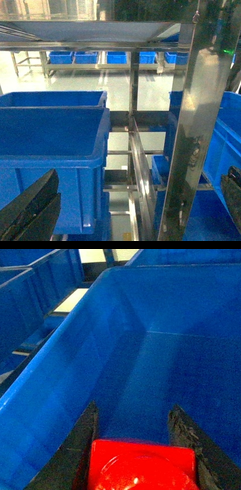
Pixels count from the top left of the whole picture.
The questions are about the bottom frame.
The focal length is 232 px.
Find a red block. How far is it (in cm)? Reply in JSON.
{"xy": [142, 470], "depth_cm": 6.3}
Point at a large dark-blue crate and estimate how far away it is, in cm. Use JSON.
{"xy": [68, 363], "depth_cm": 36.5}
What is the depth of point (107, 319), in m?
0.480
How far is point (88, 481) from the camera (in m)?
0.062
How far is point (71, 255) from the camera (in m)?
0.886
